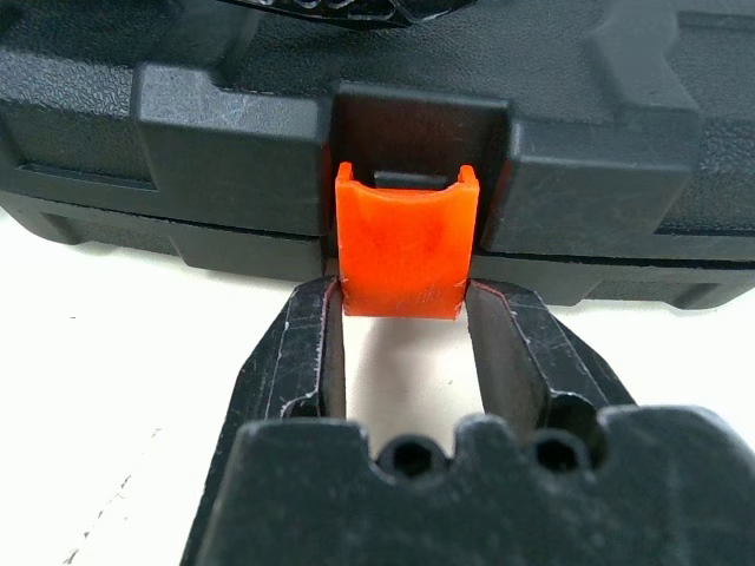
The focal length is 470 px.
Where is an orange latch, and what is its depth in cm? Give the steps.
Pixel: (405, 241)
Edge pixels: (339, 239), (472, 242)
Span in the image = sqrt((472 - 339)^2 + (242 - 239)^2) = 133 px
True span ≈ 2.8 cm
Distance from the camera = focal length * true span / span in the image = 470 * 2.8 / 133 = 9.9 cm
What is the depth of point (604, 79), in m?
0.103
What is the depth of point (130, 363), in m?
0.120
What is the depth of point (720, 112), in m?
0.099
